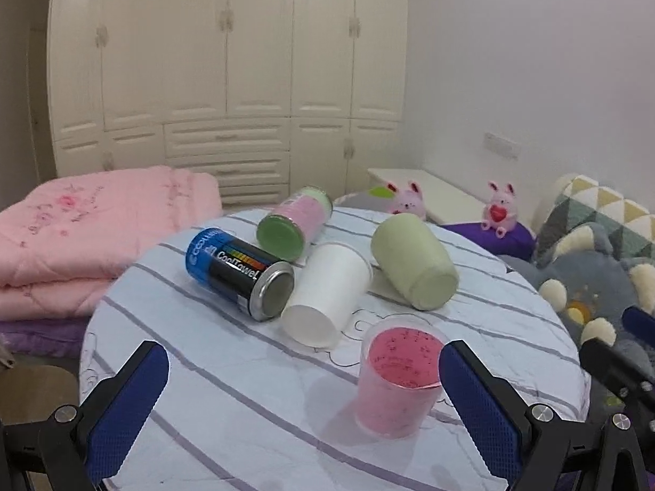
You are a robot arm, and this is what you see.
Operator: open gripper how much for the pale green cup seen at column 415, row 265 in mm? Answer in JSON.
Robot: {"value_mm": 73}
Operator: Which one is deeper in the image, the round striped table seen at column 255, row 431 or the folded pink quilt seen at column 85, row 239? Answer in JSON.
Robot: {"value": "folded pink quilt"}
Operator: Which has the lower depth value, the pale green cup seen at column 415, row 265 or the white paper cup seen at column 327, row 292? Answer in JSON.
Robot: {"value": "white paper cup"}
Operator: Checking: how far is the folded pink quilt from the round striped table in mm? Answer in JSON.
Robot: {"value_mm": 817}
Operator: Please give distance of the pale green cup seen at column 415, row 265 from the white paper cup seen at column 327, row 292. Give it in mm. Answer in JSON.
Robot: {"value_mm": 108}
